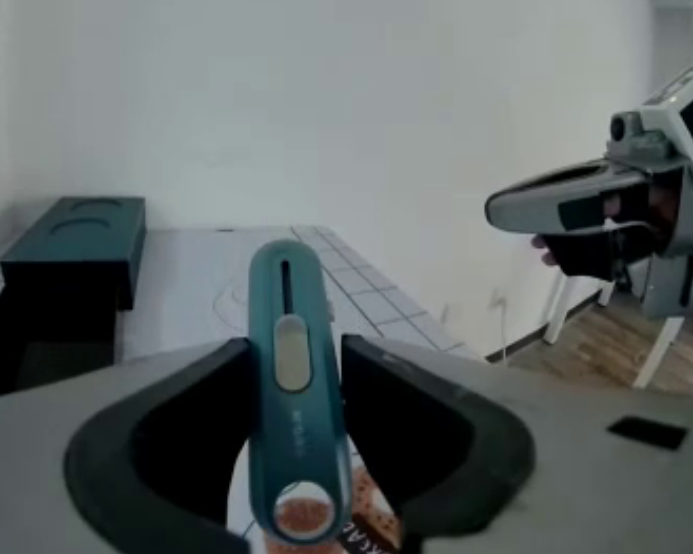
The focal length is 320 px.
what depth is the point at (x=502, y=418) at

6.3 cm

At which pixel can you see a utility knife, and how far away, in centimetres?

(x=293, y=390), 10.1 cm

